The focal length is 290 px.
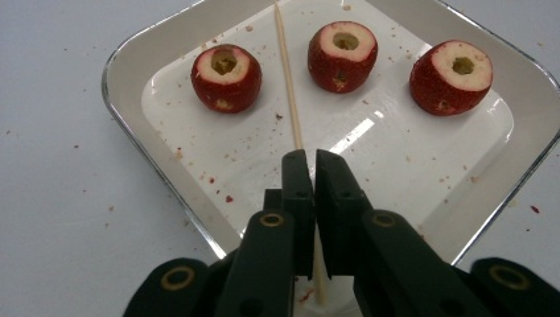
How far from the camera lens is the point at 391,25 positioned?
0.15 meters

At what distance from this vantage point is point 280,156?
0.393ft

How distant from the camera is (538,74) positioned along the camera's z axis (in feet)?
0.40

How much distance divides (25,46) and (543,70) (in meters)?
0.24

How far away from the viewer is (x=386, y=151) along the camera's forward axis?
0.12 meters

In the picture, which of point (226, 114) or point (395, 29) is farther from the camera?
point (395, 29)

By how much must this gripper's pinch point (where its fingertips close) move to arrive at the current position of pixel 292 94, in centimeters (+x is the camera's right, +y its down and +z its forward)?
(-0.4, -3.7, 1.9)

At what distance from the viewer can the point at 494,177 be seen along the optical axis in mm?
115

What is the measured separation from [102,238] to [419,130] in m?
0.14

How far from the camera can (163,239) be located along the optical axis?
0.11 meters

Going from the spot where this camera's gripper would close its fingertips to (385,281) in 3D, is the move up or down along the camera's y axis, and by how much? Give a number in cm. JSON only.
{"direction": "down", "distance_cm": 1.6}

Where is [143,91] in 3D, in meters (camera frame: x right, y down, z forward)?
(-0.063, -0.031, 0.132)

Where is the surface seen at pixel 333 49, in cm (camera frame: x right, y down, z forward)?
(2.2, -4.5, 11.8)

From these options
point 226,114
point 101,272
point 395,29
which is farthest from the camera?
point 395,29

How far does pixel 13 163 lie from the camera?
120 millimetres

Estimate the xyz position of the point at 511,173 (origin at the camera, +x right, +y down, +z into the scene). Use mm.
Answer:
(88, 6, 108)

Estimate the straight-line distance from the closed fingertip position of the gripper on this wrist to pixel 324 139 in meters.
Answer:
0.02

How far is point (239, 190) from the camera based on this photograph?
0.372 ft

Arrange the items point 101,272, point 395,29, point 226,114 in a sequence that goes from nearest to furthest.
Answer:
point 101,272, point 226,114, point 395,29

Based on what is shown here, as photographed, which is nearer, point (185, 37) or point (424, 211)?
point (424, 211)

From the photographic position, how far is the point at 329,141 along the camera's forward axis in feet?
0.40

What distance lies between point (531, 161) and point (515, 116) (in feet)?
0.12

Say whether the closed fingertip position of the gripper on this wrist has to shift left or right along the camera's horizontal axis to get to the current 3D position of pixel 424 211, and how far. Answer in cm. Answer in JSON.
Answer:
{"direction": "right", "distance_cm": 4.7}

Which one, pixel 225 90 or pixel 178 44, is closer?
pixel 225 90

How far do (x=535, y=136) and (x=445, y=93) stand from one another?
42 mm

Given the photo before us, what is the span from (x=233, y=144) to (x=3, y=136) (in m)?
0.10

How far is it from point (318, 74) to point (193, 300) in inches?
4.01
